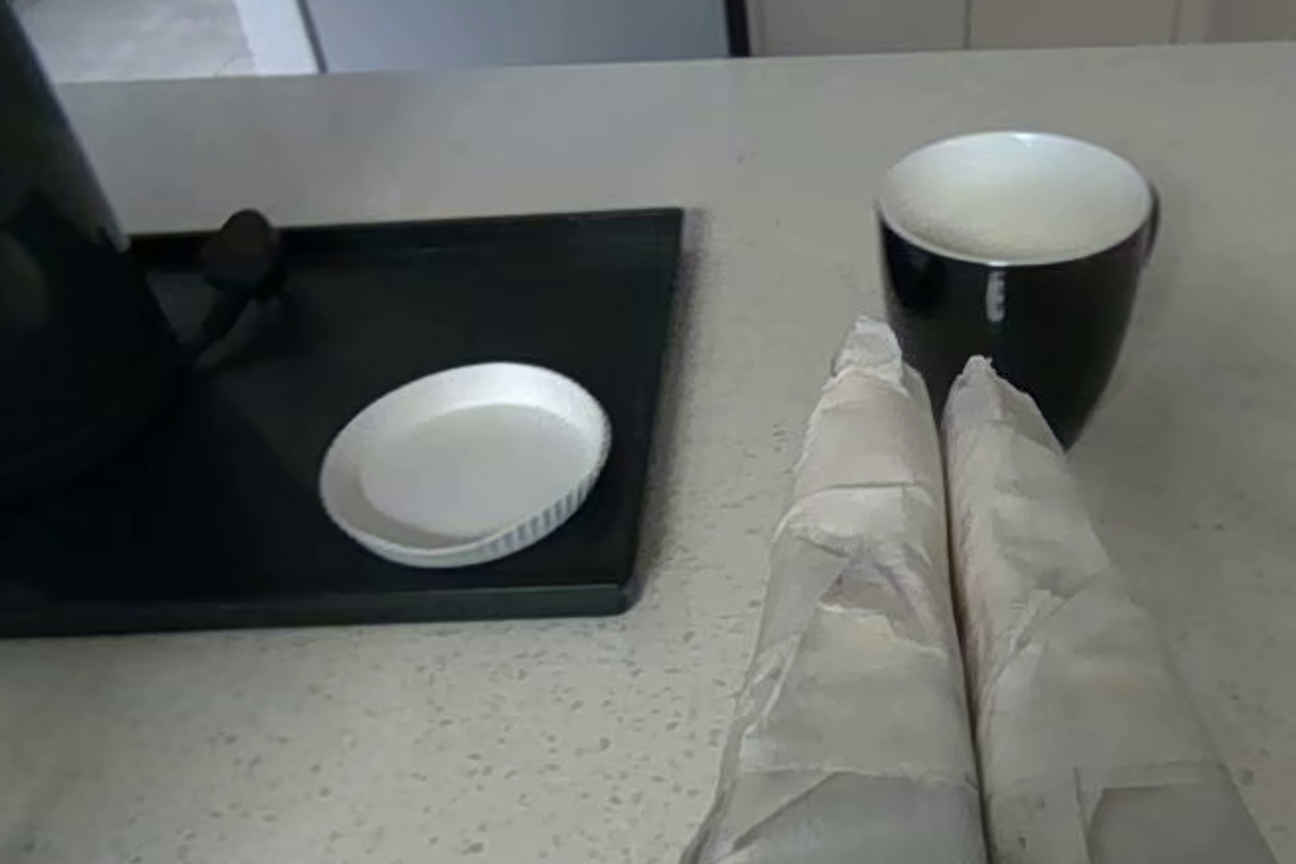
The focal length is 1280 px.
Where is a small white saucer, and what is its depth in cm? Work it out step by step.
Position in the image: (466, 462)
Endpoints: (331, 515), (605, 415)
Span in the image = sqrt((605 - 331)^2 + (515 - 415)^2) = 292 px
Real span ≈ 9.6 cm
Distance from the camera = focal length * real span / span in the image = 1280 * 9.6 / 292 = 42.1 cm
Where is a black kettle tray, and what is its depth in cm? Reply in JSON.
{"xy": [184, 541], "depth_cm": 42.2}
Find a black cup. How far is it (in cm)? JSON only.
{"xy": [1018, 216], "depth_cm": 44.2}
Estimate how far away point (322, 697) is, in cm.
37.1
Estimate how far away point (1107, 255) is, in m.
0.38
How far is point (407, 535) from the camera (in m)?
0.42
